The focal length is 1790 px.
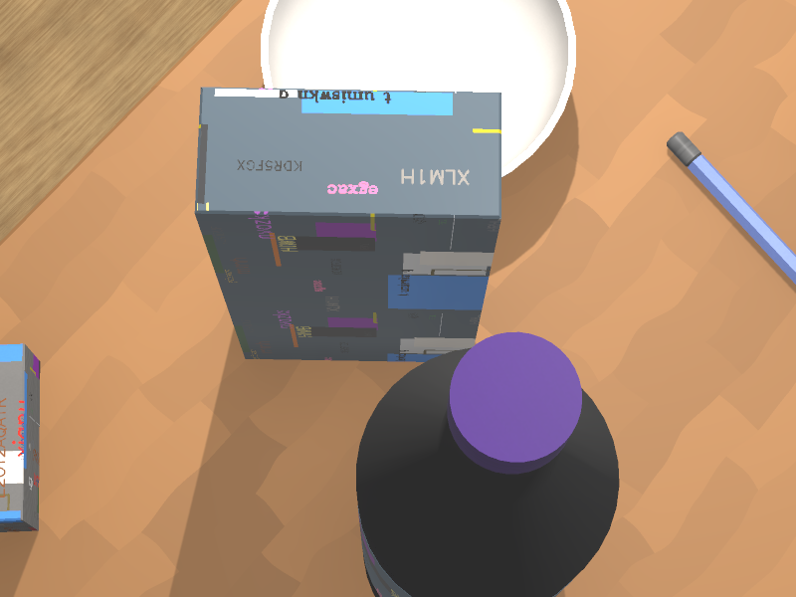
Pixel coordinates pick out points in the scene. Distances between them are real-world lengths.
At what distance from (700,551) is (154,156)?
271 mm

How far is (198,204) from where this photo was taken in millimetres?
523

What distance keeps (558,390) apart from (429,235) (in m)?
0.15

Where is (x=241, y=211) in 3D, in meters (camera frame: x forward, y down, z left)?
(0.523, -0.025, 0.046)

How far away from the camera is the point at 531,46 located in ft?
2.40

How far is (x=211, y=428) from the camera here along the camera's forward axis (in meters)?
0.71

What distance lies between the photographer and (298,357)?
70.8 centimetres

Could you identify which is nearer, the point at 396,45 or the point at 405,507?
the point at 405,507

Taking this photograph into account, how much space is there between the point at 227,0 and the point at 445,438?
53.10 inches

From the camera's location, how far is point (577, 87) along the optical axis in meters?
0.74

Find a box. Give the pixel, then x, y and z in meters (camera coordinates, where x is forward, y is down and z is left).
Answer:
(350, 218), at (0.525, -0.024, 0.014)

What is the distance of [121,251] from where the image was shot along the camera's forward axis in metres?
0.72

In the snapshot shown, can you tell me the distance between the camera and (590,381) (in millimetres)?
712

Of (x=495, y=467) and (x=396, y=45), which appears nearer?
(x=495, y=467)

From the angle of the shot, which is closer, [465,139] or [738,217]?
[465,139]

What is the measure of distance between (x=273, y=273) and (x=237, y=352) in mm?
133

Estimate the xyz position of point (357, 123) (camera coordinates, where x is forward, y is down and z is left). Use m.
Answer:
(0.530, -0.052, 0.012)

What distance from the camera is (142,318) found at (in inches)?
28.22
